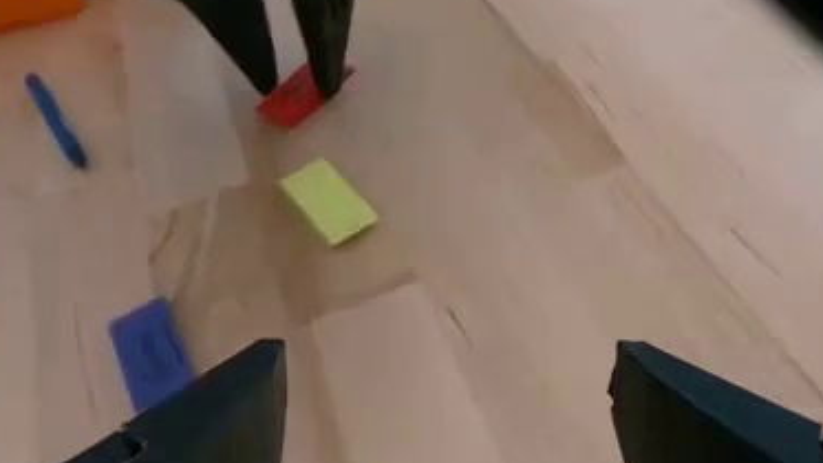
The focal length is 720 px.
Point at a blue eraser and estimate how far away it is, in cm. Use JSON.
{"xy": [153, 358], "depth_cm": 23.9}
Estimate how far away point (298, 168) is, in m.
0.300
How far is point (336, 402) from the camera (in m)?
0.225
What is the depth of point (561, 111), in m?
0.297
